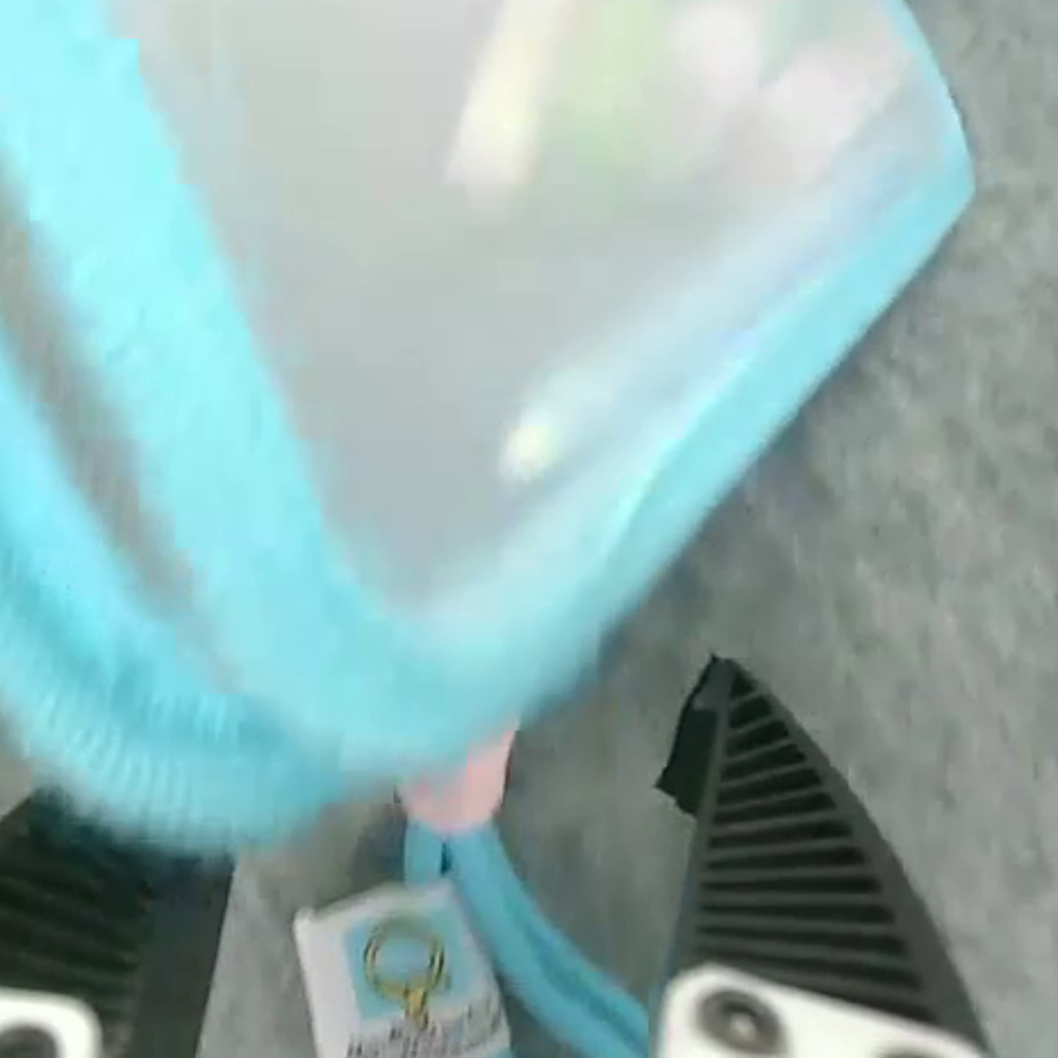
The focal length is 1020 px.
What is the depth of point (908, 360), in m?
0.21
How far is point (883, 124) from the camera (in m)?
0.21
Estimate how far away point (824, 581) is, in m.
0.19
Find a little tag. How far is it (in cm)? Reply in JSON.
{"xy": [403, 968], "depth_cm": 16.3}
